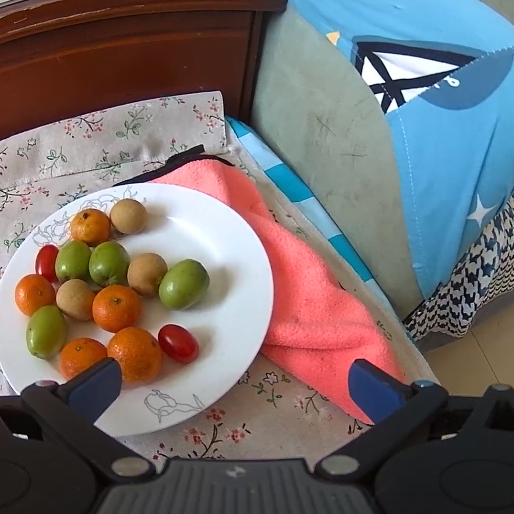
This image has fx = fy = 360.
Determine the physical width of the red cherry tomato near (177, 341).
~2.7 centimeters
Find the distance between the pink towel near (320, 328) and the camera.
~21.7 centimeters
Estimate depth: the blue cover near (469, 127).
~17.2 centimeters
